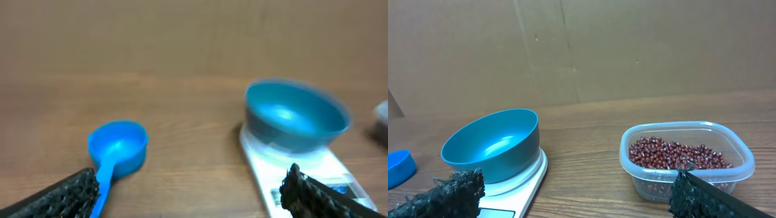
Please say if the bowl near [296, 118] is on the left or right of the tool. Right
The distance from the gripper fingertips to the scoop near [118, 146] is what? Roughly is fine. 29 centimeters
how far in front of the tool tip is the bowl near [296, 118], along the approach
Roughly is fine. 28 centimeters
